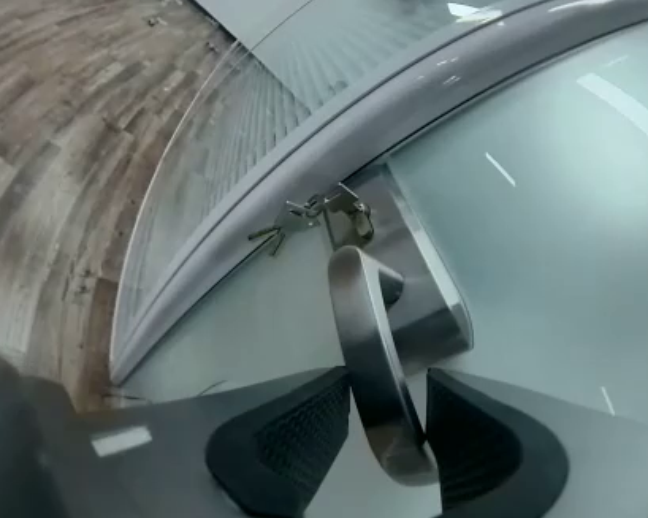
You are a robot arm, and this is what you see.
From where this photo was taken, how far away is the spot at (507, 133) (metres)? Approx. 0.12 m
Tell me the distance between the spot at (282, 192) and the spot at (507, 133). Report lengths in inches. Approx. 7 in
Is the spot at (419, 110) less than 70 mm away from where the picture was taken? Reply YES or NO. NO
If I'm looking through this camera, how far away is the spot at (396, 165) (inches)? Approx. 7 in
